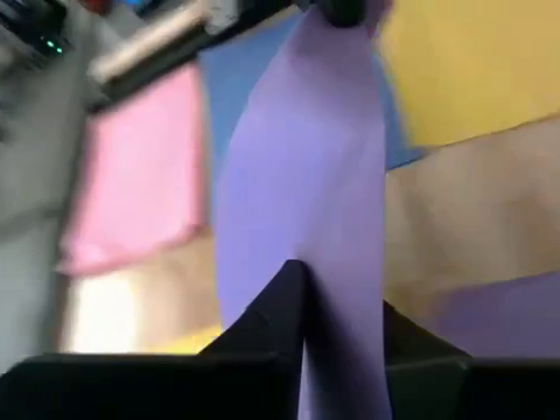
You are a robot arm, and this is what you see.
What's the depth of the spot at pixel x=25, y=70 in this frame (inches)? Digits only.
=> 144
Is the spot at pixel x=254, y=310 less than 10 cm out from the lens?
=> Yes
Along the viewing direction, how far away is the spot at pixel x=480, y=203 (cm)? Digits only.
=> 32
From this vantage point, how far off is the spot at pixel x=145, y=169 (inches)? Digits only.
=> 22
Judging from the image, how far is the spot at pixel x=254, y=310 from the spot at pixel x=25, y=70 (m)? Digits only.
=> 4.60
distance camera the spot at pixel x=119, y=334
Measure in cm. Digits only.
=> 45
